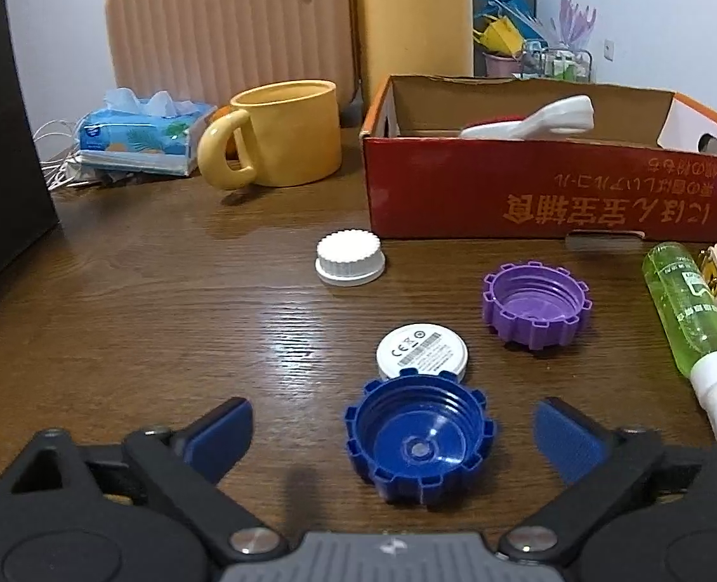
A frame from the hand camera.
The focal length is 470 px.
Q1. From the viewpoint of this shot, is the white ribbed cap @ (349, 257) under 100 millimeters away?
A1. Nope.

Q2. Looking at this photo, is the small white round disc @ (422, 351) or the dark blue ribbed cap @ (419, 444) farther from where the picture was taken?
A2. small white round disc

Q3. So how far away from us is the red cardboard box @ (575, 198) in this picture (millimeters)? Number only.
A3. 275

Q4. I'm trying to figure out if the purple ribbed cap @ (536, 301) or the wooden bench @ (156, 307) is closer to the camera. Which?
A4. purple ribbed cap

Q5. What's the depth to the spot at (612, 160) (millimeters)? Number only.
A5. 253

Q6. Guess how far the green spray bottle @ (685, 307) is from the lens. I need it in millimeters. Number only.
A6. 187

